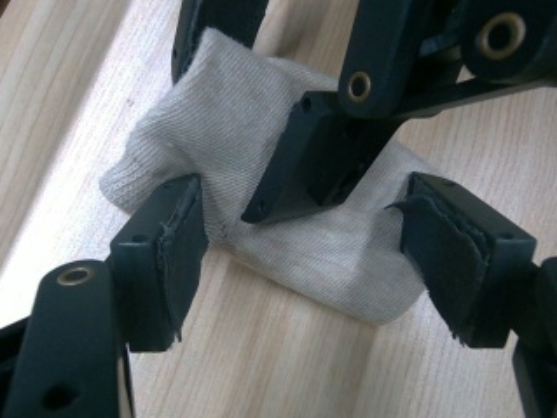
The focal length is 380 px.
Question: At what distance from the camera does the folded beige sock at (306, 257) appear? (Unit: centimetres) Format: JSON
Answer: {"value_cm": 11.3}

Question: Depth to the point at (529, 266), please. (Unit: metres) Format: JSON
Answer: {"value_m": 0.069}

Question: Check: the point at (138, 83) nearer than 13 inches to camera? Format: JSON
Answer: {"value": true}

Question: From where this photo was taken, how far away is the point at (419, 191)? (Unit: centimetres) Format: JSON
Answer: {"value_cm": 9.3}

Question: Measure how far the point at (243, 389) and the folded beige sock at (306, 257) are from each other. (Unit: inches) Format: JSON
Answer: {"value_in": 1.7}

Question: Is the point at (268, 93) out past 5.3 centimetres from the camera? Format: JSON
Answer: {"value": true}

